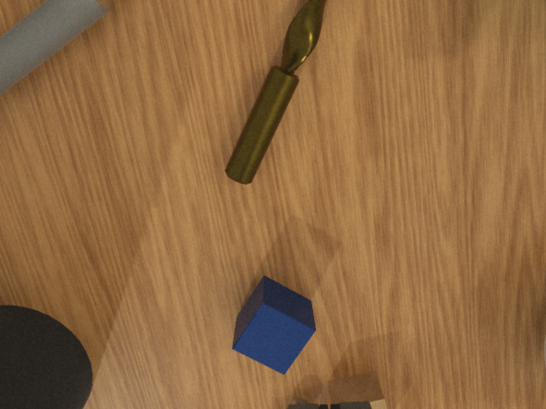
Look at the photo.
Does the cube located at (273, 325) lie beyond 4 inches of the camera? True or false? True.
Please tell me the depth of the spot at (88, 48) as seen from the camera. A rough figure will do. 7 inches.
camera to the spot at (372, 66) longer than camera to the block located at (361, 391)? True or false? False.
